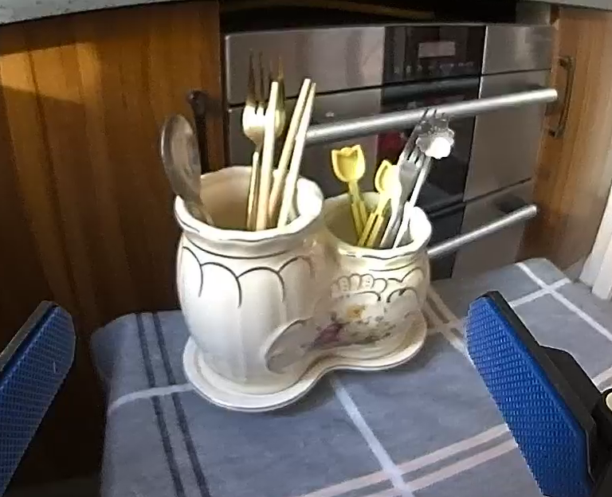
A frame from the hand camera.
Checking: how far is the silver fork at (403,181) from my camera right now?
Seen from the camera, the silver fork at (403,181) lies at a depth of 13.7 in.

I want to know how far the ceramic utensil holder at (300,294) is from the spoon at (182,162).
The spoon at (182,162) lies at a distance from the ceramic utensil holder at (300,294) of about 3.8 in.

Work out how far the spoon at (182,162) is from the camera's viewpoint.
The range from the camera to the spoon at (182,162) is 10.2 in.

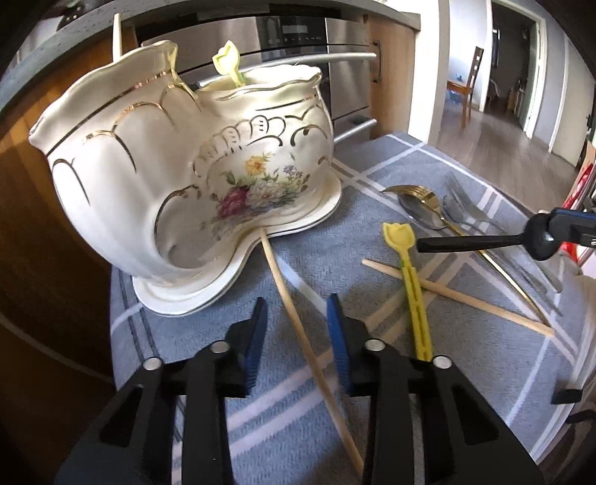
Checking: how far is the wooden chopstick at (298,328) from my camera right now?
Seen from the camera, the wooden chopstick at (298,328) lies at a depth of 5.1 in.

I want to know how far the wooden chopstick at (298,328) is from the yellow utensil at (410,284).
The yellow utensil at (410,284) lies at a distance from the wooden chopstick at (298,328) of about 3.1 in.

Work out how far the yellow utensil at (410,284) is from the camera's viewpoint.
The range from the camera to the yellow utensil at (410,284) is 5.4 in.

